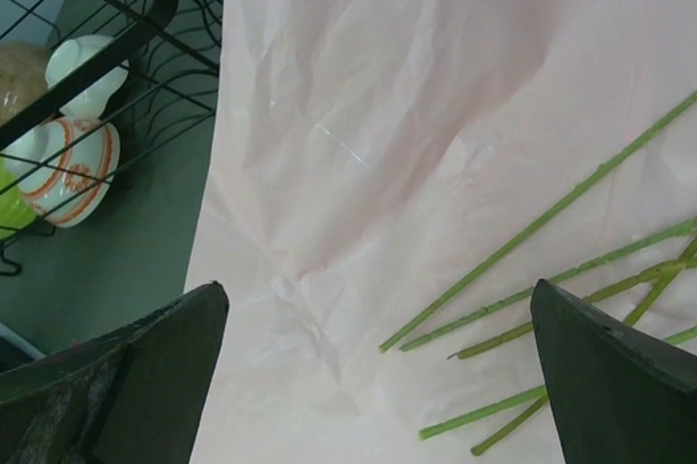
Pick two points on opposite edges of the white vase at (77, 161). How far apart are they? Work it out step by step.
Real span ≈ 9.9 cm
Edge pixels: (23, 197), (117, 135)
Span in the image = sqrt((117 - 23)^2 + (197 - 135)^2) = 113 px
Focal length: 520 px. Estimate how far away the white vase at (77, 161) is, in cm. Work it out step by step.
Depth = focal length * real span / span in the image = 520 * 9.9 / 113 = 45.6 cm
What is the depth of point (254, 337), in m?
0.372
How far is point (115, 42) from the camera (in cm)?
30.9
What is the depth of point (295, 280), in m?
0.370
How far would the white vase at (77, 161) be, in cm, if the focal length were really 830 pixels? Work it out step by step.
Depth = focal length * real span / span in the image = 830 * 9.9 / 113 = 72.7 cm
